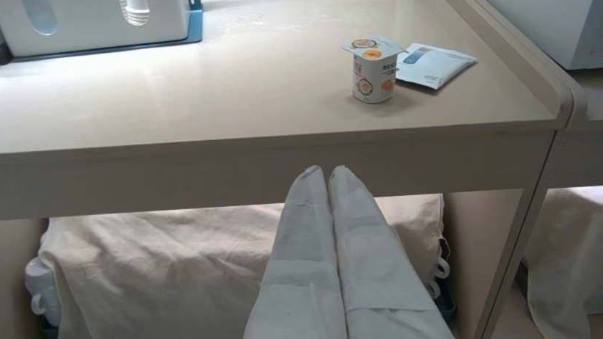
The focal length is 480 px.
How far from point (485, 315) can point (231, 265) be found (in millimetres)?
441

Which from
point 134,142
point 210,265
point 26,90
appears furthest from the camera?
point 210,265

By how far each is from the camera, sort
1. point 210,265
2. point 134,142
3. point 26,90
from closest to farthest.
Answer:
point 134,142
point 26,90
point 210,265

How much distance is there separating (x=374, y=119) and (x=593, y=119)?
0.24 m

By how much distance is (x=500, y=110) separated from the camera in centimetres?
56.9

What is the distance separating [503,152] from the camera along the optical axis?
0.58 metres

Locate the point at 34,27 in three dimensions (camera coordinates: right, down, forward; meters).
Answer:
(-0.411, -0.217, 0.738)

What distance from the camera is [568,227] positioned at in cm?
86.4

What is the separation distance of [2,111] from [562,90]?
68.4cm

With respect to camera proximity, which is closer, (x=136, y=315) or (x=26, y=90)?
(x=26, y=90)

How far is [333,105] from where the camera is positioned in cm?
59.5

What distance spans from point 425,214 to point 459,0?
1.198 ft

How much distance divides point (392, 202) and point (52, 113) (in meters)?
0.55

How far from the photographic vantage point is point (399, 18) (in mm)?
829

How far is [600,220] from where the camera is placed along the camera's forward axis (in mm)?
819

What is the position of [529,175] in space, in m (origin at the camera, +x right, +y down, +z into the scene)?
(0.285, 0.009, 0.609)

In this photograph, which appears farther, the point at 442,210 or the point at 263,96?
the point at 442,210

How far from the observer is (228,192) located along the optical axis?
0.59 meters

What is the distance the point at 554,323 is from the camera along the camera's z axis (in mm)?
888

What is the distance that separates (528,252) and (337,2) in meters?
0.61

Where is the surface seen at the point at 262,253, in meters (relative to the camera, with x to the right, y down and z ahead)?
(-0.070, 0.149, 0.832)

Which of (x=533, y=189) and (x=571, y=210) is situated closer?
(x=533, y=189)

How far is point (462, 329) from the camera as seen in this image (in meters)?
0.86
